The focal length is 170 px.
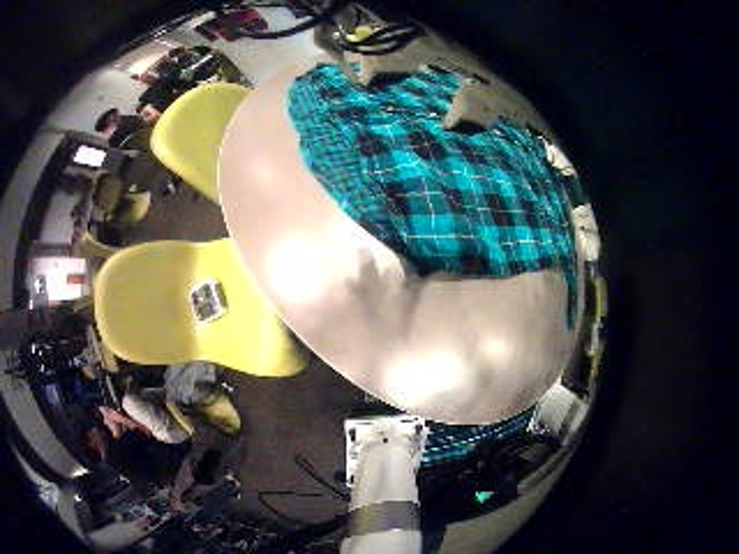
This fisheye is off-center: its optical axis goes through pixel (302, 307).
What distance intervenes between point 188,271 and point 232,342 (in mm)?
350

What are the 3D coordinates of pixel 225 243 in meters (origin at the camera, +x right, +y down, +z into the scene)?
(-0.278, -0.237, 0.588)

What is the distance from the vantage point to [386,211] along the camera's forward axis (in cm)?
14.1

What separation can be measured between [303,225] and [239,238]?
0.090m

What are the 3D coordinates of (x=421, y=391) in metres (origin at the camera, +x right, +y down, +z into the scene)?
(0.135, 0.094, 0.156)

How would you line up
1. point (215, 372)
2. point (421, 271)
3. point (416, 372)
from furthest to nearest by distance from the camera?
point (215, 372) > point (416, 372) > point (421, 271)

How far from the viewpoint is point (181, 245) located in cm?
55.8

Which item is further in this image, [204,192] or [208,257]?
[208,257]

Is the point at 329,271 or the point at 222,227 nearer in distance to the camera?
the point at 329,271

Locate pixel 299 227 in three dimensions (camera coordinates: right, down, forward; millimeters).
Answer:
(-1, -92, 188)

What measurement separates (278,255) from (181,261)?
0.605 metres

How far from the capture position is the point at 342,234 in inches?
6.82

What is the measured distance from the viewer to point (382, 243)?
0.161 metres

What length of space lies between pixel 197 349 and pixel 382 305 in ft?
2.396

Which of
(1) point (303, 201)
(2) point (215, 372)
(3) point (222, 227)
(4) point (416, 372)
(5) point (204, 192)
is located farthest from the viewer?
(3) point (222, 227)

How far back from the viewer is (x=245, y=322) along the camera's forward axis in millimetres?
589

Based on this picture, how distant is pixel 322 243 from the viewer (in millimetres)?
181

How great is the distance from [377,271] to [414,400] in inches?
5.99

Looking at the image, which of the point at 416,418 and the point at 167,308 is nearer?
the point at 416,418

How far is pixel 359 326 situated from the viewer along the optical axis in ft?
0.573

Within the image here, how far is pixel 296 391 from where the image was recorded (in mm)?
1055

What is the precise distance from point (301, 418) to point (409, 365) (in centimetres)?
114.8

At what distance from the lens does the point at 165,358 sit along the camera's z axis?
0.527m
